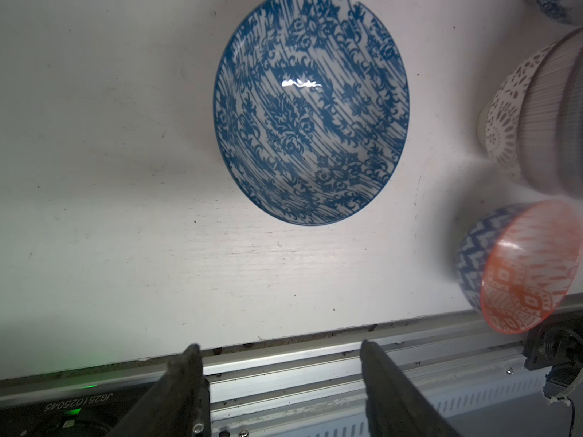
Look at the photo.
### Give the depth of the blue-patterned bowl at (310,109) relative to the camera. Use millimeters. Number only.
183

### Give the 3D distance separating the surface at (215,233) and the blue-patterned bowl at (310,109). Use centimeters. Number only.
11.5

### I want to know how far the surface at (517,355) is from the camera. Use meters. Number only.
0.341

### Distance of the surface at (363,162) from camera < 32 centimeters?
yes

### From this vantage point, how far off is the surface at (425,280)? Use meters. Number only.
0.266

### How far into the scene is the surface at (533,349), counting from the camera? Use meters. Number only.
0.334

